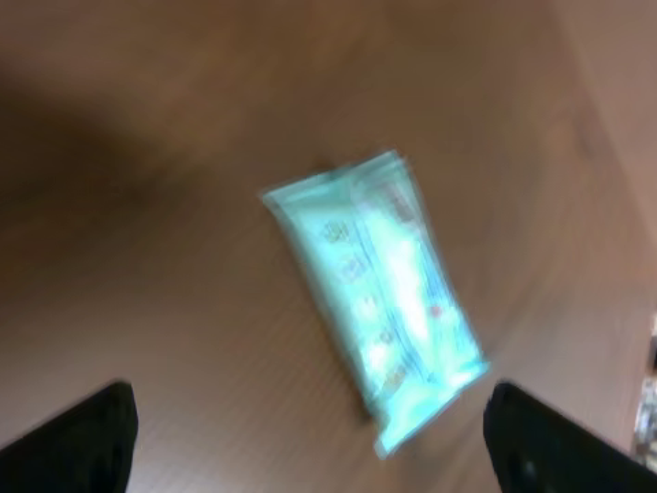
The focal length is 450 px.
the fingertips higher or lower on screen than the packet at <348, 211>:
lower
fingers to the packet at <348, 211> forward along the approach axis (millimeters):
146
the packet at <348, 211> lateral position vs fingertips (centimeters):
right 2.0
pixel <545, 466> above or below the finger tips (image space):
below
